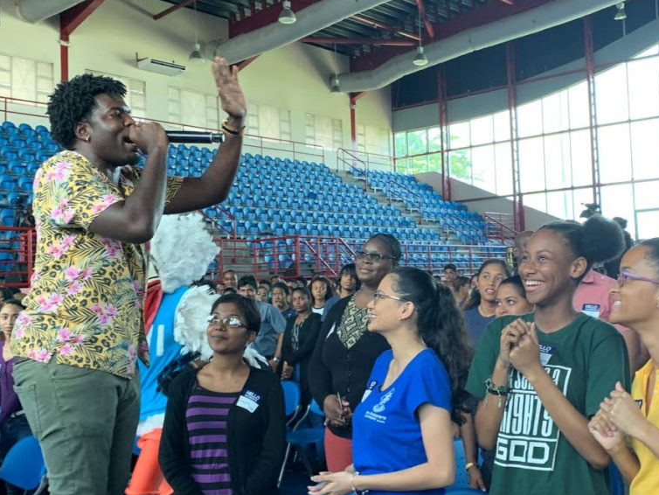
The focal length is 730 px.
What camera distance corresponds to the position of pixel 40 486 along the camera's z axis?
3.75m

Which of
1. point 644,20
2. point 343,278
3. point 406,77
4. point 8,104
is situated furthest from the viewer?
point 406,77

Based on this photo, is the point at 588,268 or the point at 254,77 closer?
the point at 588,268

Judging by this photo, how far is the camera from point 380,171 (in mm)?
21964

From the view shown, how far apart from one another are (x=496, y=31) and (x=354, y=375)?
49.4 ft

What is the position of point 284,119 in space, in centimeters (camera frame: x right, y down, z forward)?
(-122, -349, 1990)

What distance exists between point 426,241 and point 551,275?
15914 millimetres

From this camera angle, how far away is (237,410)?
294 cm

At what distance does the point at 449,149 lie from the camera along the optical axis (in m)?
22.4

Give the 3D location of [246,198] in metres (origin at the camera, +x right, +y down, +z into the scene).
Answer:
(-1.79, -1.06, 16.01)

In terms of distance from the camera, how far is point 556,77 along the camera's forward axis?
66.1 ft

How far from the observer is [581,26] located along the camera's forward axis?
19712 millimetres

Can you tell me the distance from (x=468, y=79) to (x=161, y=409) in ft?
66.1

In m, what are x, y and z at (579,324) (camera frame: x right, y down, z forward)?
(0.74, 0.23, 2.12)

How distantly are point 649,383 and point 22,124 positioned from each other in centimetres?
1417

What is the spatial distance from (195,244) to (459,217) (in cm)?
1838

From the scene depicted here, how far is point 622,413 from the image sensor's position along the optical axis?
1699 millimetres

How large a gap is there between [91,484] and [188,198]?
2.85 feet

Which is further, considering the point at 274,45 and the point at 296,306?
the point at 274,45

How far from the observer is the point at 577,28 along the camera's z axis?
782 inches

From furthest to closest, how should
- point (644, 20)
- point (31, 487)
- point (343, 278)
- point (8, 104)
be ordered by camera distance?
point (644, 20), point (8, 104), point (343, 278), point (31, 487)

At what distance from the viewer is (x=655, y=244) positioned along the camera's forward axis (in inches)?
78.0

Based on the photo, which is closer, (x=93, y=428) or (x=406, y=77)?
(x=93, y=428)
